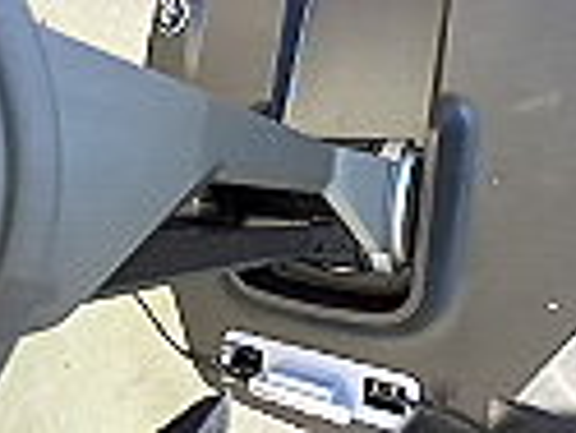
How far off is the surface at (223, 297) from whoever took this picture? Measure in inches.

Roughly 19.9 inches

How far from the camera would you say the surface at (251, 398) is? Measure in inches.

Roughly 18.3 inches

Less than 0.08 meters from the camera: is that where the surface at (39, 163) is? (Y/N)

N

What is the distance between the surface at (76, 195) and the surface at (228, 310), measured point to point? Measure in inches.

Roughly 16.1 inches

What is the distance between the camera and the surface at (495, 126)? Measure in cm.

Roughly 36.9 centimeters

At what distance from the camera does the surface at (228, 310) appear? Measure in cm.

Roughly 50.2 centimeters

